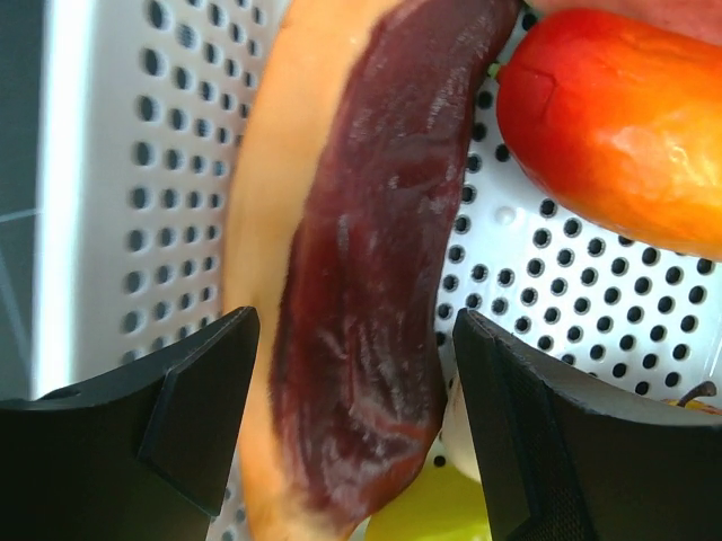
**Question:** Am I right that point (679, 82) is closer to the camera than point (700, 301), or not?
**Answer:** yes

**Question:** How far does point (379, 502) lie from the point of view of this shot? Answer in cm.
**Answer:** ~16.6 centimeters

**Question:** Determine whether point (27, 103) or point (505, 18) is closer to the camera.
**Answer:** point (505, 18)

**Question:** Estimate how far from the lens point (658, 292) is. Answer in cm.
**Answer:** ~16.9 centimeters

